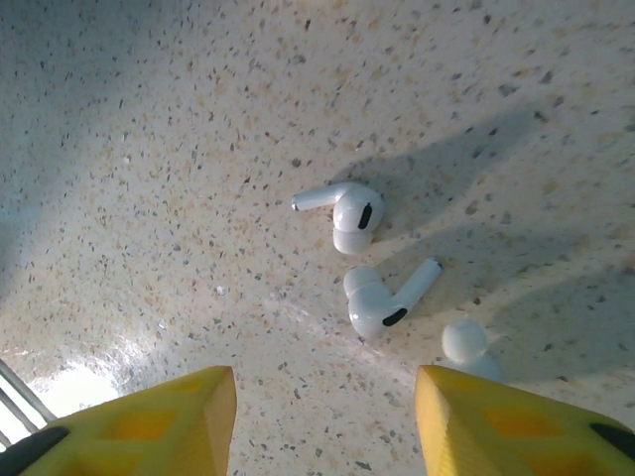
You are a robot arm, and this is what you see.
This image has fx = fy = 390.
What's the remaining forward stroke to the white earbud at column 358, row 212 in millimetres? Number only.
40

Say the move that gets the fingers lined up with the white earbud at column 358, row 212. I need it in millimetres. Number only. Count right and down as positive.
(+10, -29)

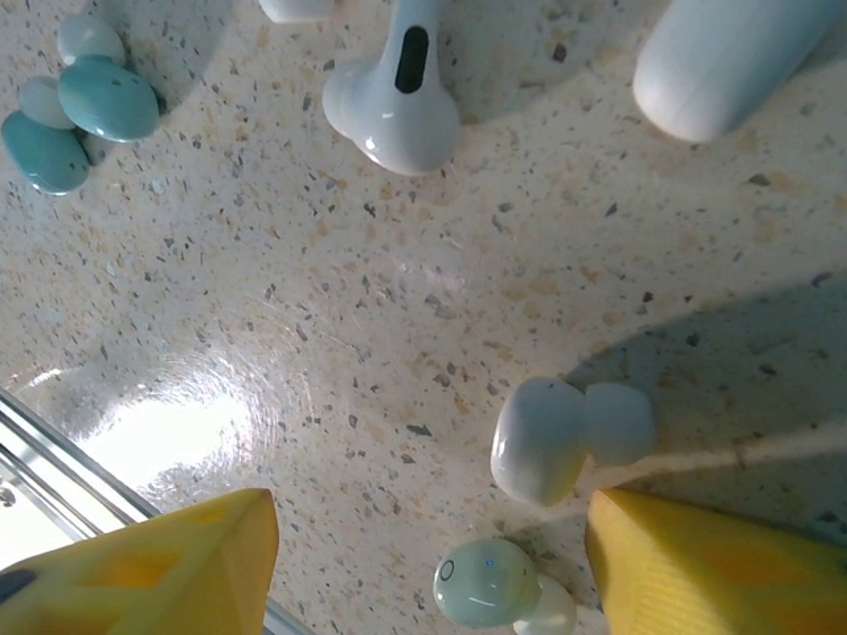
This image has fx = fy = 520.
What's the remaining forward stroke to the white earbud at column 387, row 102 in millimetres? Number only.
5

Say the move that gets the fingers lined up with the pale teal earbud at column 490, row 585. I need it in millimetres. Number only. Count right and down as positive.
(+11, +15)

